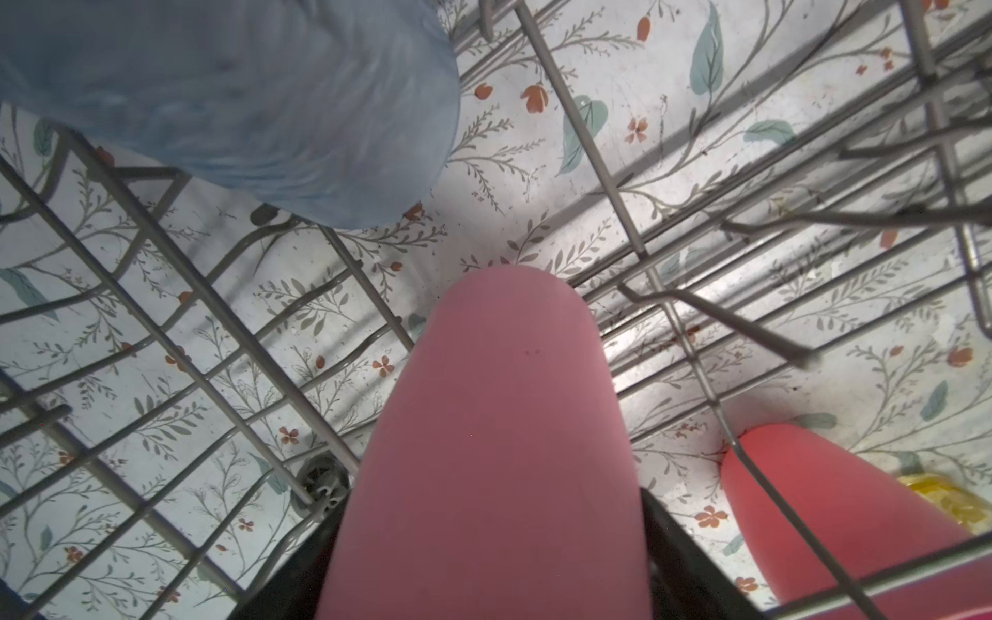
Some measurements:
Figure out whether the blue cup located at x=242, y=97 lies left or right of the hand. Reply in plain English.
Left!

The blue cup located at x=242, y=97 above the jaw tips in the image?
Yes.

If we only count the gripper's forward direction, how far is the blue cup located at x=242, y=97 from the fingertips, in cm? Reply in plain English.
About 0.8 cm along the axis.

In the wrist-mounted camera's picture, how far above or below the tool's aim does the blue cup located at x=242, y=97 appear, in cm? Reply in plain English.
Move 9.2 cm up.

